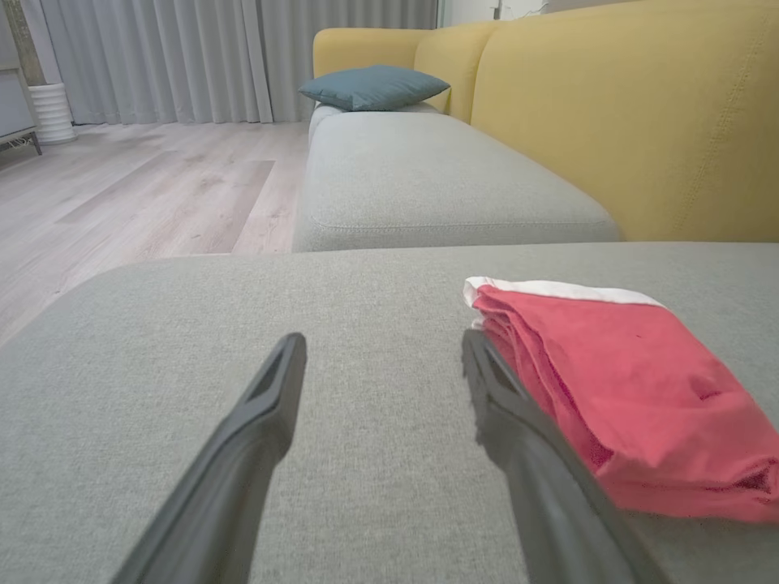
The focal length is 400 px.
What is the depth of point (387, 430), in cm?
23.5
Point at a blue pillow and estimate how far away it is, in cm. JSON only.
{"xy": [379, 88], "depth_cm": 154.8}
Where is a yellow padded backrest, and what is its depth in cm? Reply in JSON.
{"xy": [696, 106], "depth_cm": 56.6}
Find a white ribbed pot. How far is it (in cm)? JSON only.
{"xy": [54, 130], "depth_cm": 258.1}
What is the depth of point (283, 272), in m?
0.413
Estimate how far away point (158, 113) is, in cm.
331.7
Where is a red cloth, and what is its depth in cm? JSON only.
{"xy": [682, 448], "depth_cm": 16.1}
